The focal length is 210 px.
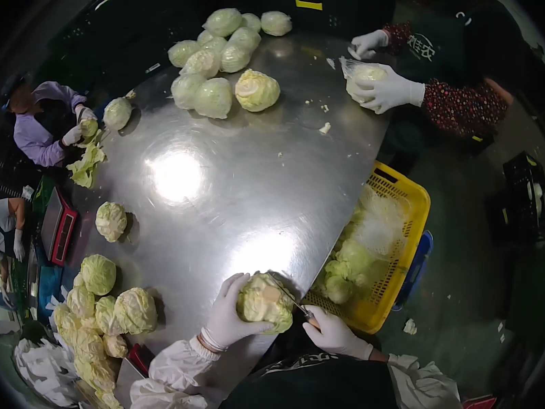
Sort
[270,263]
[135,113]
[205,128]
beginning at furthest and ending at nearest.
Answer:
[135,113] > [205,128] > [270,263]

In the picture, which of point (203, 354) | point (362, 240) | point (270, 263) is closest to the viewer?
point (203, 354)

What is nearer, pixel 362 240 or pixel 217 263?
pixel 217 263

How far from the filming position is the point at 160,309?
0.524 m

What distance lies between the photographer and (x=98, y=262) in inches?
20.17

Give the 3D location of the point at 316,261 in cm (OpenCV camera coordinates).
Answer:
(10.2, 13.4, 46.9)

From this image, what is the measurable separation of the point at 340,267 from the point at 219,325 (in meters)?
0.635

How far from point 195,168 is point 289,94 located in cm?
38.2

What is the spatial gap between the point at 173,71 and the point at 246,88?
0.707 m

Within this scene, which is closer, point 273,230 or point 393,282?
point 273,230

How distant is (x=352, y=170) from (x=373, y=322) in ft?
1.907

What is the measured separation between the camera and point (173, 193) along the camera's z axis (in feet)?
1.919

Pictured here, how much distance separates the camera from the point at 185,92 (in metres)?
0.590

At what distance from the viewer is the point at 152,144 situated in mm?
683

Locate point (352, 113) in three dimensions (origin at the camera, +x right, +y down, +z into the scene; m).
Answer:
(0.244, -0.281, 0.568)

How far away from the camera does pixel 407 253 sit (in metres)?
0.676

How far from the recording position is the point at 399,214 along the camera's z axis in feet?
2.841

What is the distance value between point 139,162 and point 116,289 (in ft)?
1.554

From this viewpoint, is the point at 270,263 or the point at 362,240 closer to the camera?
the point at 270,263

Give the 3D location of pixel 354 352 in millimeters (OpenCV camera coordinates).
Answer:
(148, 273, 294)

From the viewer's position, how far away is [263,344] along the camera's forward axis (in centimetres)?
44.1

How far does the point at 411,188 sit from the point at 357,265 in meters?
0.410

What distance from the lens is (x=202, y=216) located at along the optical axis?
0.541m
